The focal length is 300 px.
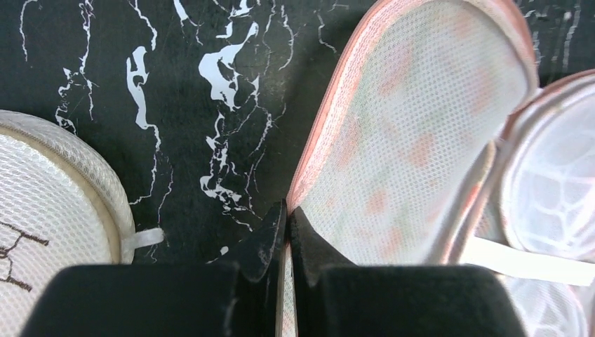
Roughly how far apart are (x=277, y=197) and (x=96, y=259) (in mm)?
122

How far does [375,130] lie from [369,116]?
0.012 m

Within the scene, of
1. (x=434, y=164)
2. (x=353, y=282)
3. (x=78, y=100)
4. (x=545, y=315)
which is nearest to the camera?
(x=353, y=282)

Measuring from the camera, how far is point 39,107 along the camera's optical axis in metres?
0.191

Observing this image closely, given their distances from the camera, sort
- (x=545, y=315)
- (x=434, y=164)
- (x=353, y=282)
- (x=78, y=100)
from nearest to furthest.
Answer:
(x=353, y=282) → (x=78, y=100) → (x=434, y=164) → (x=545, y=315)

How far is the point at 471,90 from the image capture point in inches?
8.05

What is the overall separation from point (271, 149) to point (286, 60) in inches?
2.40

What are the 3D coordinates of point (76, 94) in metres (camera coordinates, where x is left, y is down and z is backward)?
(0.138, -0.049, -0.192)

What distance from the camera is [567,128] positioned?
0.724ft

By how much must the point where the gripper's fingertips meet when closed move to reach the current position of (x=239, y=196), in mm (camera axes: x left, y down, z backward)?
(36, 0, -73)

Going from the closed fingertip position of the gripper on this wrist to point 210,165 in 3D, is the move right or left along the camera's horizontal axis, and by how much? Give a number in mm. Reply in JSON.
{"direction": "left", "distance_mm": 56}

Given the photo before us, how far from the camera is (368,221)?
229mm

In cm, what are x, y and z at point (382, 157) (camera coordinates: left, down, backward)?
(-6.5, -1.0, -21.7)

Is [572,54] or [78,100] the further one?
[572,54]

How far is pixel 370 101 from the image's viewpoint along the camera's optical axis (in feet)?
0.654

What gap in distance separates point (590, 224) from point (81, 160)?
39.1cm

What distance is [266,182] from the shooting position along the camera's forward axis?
22.2 cm

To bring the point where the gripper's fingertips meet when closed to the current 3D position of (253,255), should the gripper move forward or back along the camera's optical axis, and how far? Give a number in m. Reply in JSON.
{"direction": "back", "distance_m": 0.069}

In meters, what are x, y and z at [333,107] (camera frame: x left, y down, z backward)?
(-0.018, -0.027, -0.128)

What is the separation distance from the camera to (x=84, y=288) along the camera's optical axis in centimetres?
3.2

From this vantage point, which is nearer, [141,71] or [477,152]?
[141,71]

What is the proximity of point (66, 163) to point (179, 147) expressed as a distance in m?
0.065

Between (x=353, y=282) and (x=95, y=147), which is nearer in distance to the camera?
(x=353, y=282)

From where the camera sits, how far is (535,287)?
0.866 feet

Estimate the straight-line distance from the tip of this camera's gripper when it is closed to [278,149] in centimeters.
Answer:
7.7

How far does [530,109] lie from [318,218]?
0.553ft

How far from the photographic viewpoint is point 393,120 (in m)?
0.209
